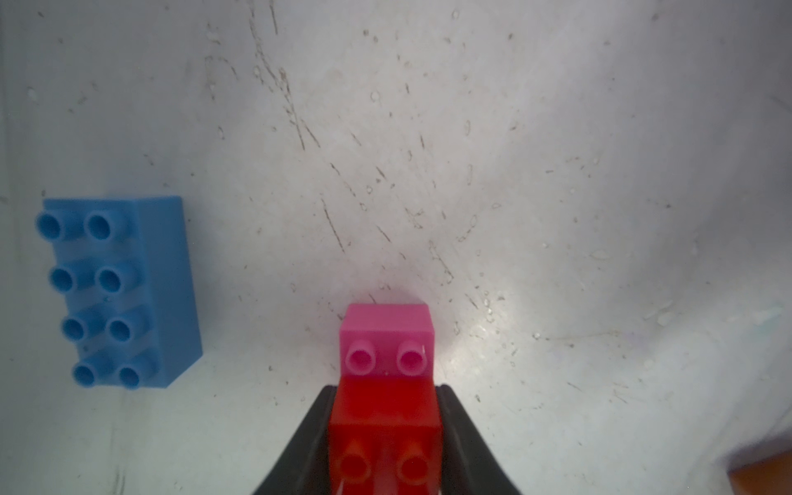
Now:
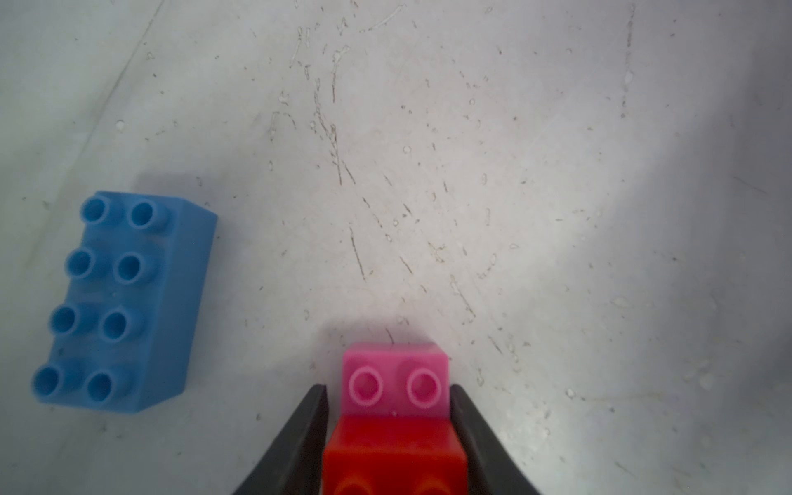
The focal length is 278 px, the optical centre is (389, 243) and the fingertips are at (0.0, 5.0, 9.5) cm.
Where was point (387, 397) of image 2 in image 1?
[379, 366]
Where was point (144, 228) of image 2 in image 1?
[108, 241]
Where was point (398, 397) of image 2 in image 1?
[388, 365]
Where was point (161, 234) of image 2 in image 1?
[128, 238]
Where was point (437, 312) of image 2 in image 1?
[417, 277]
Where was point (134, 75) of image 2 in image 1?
[15, 18]
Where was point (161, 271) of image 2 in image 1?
[142, 276]
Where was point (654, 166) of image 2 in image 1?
[677, 92]
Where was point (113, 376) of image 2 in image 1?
[136, 369]
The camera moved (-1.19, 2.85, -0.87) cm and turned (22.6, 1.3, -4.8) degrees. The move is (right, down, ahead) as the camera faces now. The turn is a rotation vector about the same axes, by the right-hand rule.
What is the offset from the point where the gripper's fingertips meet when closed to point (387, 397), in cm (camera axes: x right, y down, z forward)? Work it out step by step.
Match in image 1: (379, 366)
Lens distortion: small
Corrected for the turn = (379, 366) rotated by (-22.6, -1.3, 4.8) degrees = (349, 534)
Shift in y = 534 − 397 = 137 px
Pixels from centre = 534 − 243 = 291 px
Depth = (focal length × move down − pixels from centre × move ahead) / shift = (278 × 2.85 − 291 × (-0.87)) / 137 = (792.3 − (-253.17)) / 137 = 1045.47 / 137 = 7.6 cm
Right of the camera ≈ -0.1 cm
Down from the camera ≈ 3.9 cm
From the fingertips = (right, down, depth) − fingertips = (-0.1, 3.9, 7.6) − (0.0, 5.0, 9.5) = (-0.1, -1.1, -1.9) cm
Between the fingers? no
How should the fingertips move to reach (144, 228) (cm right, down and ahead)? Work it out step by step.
Match in image 1: (108, 241)
Lens distortion: small
Corrected for the turn = (108, 241) rotated by (-22.6, -1.3, 4.8) degrees = (73, 330)
Shift in y = 330 − 228 = 102 px
Pixels from centre = 330 − 243 = 87 px
Depth = (focal length × move down − pixels from centre × move ahead) / shift = (278 × 2.85 − 87 × (-0.87)) / 102 = (792.3 − (-75.69)) / 102 = 867.99 / 102 = 8.5 cm
Right of the camera = (x − centre x) × depth / focal length = (144 − 389) × 8.5 / 278 = -7.5 cm
Down from the camera = (y − centre y) × depth / focal length = (228 − 243) × 8.5 / 278 = -0.5 cm
From the fingertips = (right, down, depth) − fingertips = (-7.5, -0.5, 8.5) − (0.0, 5.0, 9.5) = (-7.5, -5.5, -1.0) cm
Between the fingers? no
